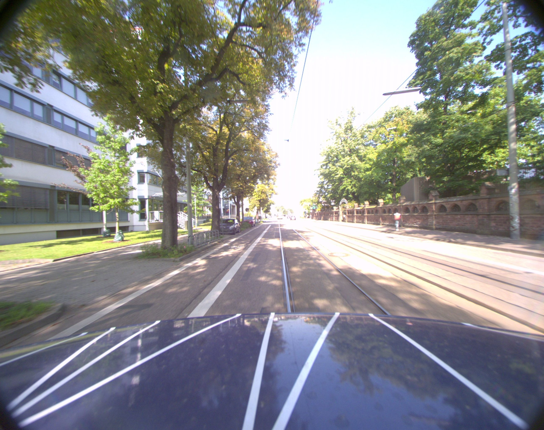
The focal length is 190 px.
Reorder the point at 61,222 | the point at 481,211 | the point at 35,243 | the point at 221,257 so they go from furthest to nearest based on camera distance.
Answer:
the point at 61,222
the point at 35,243
the point at 481,211
the point at 221,257

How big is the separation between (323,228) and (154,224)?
20105 millimetres

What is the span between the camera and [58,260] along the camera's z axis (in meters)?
7.77

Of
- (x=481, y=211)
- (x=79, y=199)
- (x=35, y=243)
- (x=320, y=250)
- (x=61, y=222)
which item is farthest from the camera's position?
(x=79, y=199)

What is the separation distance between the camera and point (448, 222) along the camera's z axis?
12.6 meters

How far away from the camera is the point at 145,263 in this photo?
729 centimetres

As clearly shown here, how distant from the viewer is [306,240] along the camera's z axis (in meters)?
12.1

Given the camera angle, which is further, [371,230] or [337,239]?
[371,230]

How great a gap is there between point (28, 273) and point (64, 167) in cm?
1349

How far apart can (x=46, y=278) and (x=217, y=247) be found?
6.48 metres

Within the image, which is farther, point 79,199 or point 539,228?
point 79,199

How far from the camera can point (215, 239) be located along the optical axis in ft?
41.8

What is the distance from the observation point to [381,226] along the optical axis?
20106mm

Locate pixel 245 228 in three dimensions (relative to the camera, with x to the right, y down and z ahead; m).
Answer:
(-3.37, 1.40, 23.58)

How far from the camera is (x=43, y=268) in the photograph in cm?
713

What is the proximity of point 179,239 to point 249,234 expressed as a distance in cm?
601

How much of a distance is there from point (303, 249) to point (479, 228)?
10.0 m

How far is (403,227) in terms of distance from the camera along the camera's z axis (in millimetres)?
17078

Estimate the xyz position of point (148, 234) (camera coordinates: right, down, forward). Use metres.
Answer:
(-12.66, 1.71, 19.34)

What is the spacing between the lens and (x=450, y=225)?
12430 millimetres

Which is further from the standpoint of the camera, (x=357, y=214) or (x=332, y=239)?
(x=357, y=214)

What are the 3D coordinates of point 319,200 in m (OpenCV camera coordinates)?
(13.31, -4.75, 55.17)

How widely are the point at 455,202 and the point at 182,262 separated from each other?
15905 millimetres
